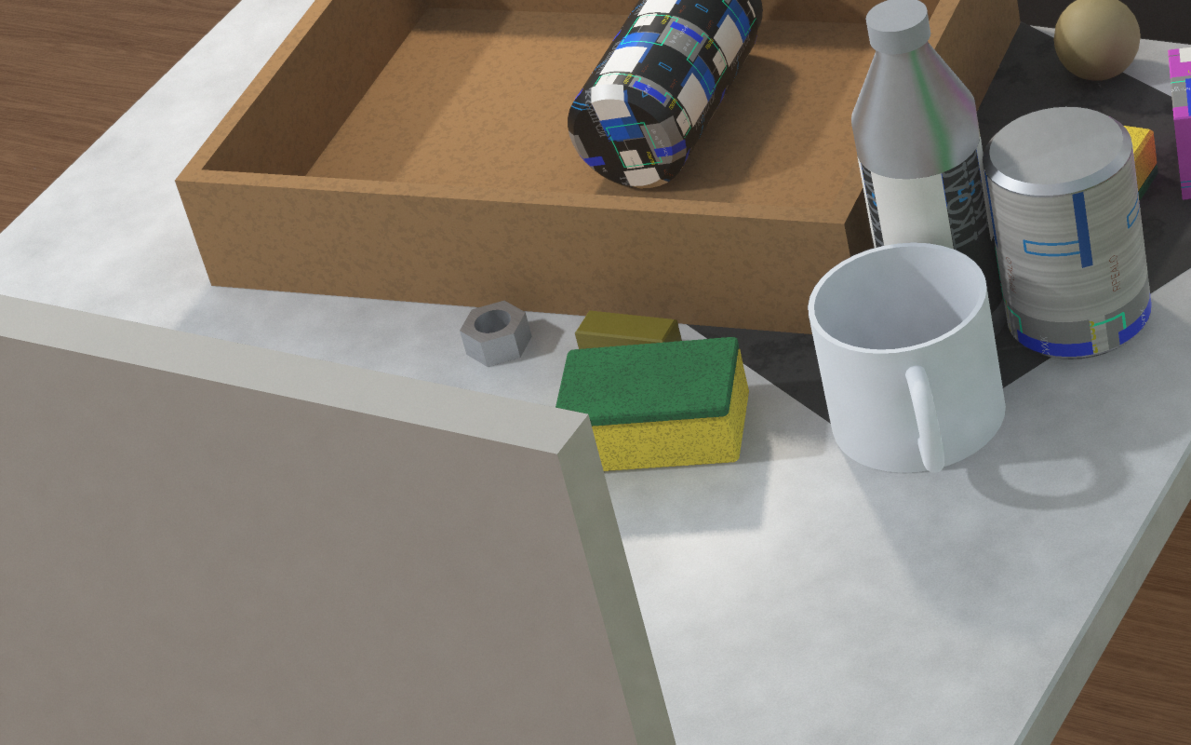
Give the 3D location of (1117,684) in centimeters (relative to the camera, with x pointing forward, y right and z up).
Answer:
(223.8, 37.9, -22.6)

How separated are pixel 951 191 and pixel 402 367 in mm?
331

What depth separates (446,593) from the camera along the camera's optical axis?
1042 millimetres

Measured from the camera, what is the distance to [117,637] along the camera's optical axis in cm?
116.8

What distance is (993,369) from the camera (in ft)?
4.997

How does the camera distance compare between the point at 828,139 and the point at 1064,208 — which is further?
the point at 828,139

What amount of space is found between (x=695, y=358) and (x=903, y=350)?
5.30 inches

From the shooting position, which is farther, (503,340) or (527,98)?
(527,98)

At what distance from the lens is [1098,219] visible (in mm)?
1516

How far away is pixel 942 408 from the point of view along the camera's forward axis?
4.940 ft

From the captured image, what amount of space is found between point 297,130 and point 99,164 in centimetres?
15.3

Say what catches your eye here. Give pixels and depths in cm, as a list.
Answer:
- nut (495, 333): 166.2 cm
- sponge (660, 401): 155.4 cm

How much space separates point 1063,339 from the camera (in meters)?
1.560

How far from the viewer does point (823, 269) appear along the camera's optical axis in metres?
1.600

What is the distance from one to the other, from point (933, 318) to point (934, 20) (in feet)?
0.707

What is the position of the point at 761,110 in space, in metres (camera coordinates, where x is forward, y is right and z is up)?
(1.804, 0.097, 0.153)

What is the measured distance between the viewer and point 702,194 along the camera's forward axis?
1.749m
